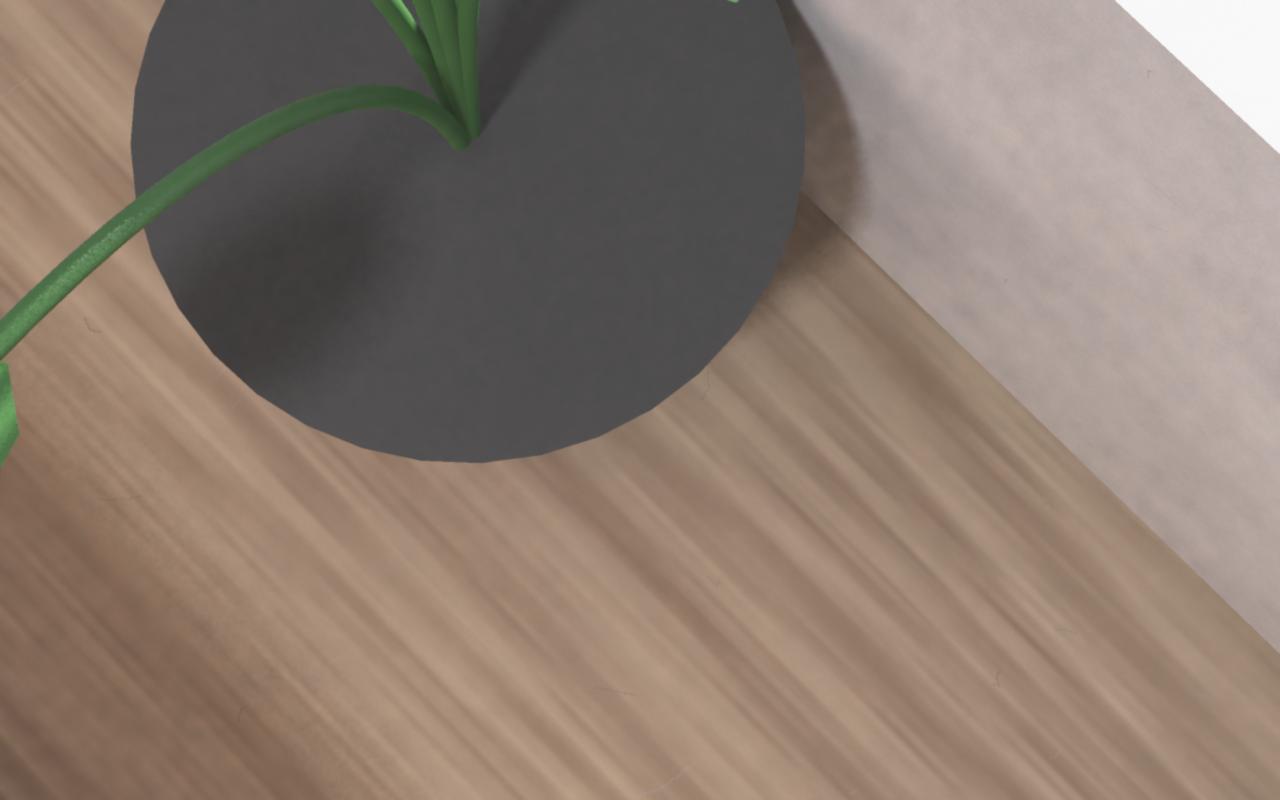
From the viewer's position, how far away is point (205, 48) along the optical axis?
0.478 metres

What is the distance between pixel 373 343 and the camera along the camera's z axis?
1.534ft

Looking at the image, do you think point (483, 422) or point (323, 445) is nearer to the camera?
point (483, 422)

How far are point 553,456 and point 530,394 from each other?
12.2 cm

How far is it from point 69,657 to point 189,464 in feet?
0.180

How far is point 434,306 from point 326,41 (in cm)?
5.9

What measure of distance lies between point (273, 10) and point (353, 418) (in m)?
0.086

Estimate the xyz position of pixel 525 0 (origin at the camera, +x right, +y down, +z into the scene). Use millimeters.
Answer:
(-23, -81, 481)

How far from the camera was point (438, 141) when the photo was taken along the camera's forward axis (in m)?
0.475

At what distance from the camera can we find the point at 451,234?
47.2 centimetres

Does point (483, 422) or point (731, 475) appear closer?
point (483, 422)

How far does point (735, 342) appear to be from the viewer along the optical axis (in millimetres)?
593

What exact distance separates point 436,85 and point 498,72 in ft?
0.124

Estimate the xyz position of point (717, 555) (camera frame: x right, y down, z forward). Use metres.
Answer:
(0.019, 0.038, 0.583)

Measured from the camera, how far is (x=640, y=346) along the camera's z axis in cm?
46.8

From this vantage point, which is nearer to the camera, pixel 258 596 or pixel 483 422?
pixel 483 422

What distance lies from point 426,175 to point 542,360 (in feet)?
0.146

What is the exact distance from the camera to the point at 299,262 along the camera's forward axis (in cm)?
47.0

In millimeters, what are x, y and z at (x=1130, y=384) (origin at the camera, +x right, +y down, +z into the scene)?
(106, -3, 512)

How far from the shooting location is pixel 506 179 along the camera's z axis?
0.474 m

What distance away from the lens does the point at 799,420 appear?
1.933ft
